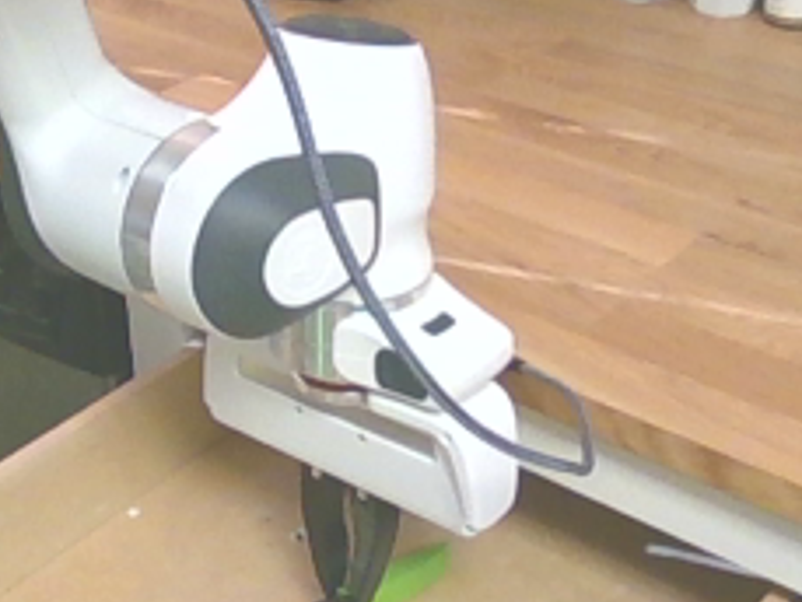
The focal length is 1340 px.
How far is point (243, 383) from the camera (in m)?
0.772
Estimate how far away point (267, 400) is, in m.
0.763
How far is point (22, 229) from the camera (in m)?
0.652
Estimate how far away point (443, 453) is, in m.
0.684
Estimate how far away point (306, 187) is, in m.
0.581
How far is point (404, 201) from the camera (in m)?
0.652
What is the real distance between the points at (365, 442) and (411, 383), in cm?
7.2
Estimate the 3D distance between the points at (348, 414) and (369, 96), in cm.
18.8
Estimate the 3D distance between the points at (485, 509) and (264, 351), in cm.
15.4
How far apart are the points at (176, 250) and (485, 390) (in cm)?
19.1
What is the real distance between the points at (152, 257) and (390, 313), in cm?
14.0
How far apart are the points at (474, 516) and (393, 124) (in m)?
0.204
